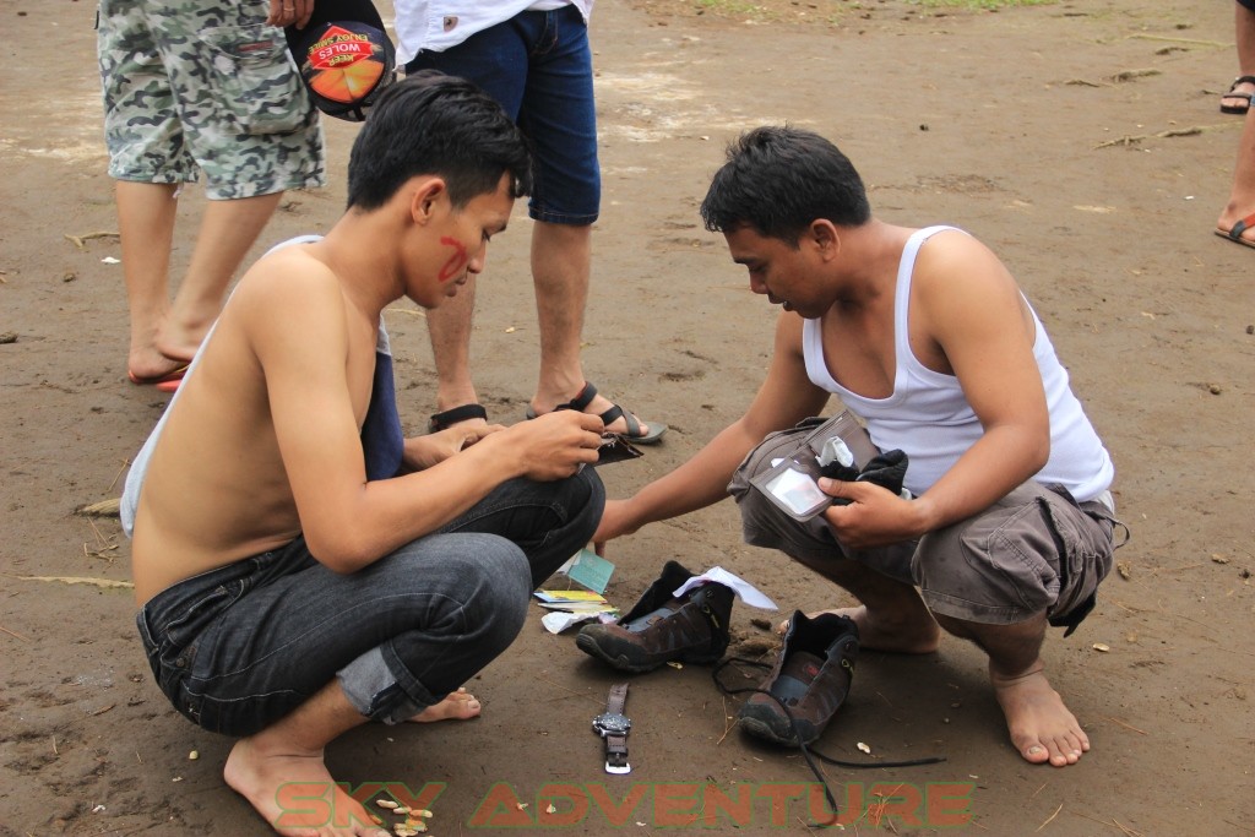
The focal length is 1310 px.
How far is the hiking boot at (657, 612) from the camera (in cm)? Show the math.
Endpoints: (575, 636), (730, 635)
True size: about 33.1 cm
Size in the image = sqrt((730 - 575)^2 + (636 - 635)^2) = 155 px
Distance from the camera = focal length * true size / size in the image = 1310 * 33.1 / 155 = 279.7 cm
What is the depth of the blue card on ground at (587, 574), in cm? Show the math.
Endpoints: (570, 560), (609, 583)
True size: about 10.0 cm
Size in the image = sqrt((609 - 570)^2 + (583 - 560)^2) = 45 px
Distance from the camera = focal length * true size / size in the image = 1310 * 10.0 / 45 = 291.1 cm
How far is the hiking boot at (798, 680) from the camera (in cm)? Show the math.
Endpoints: (842, 616), (772, 745)
True size: about 29.4 cm
Size in the image = sqrt((842 - 772)^2 + (745 - 616)^2) = 147 px
Distance from the camera = focal length * true size / size in the image = 1310 * 29.4 / 147 = 262.0 cm
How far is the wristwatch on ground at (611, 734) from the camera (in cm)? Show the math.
Endpoints: (615, 683), (616, 775)
True size: about 17.8 cm
Size in the image = sqrt((616 - 615)^2 + (775 - 683)^2) = 92 px
Distance from the camera = focal length * true size / size in the image = 1310 * 17.8 / 92 = 253.5 cm
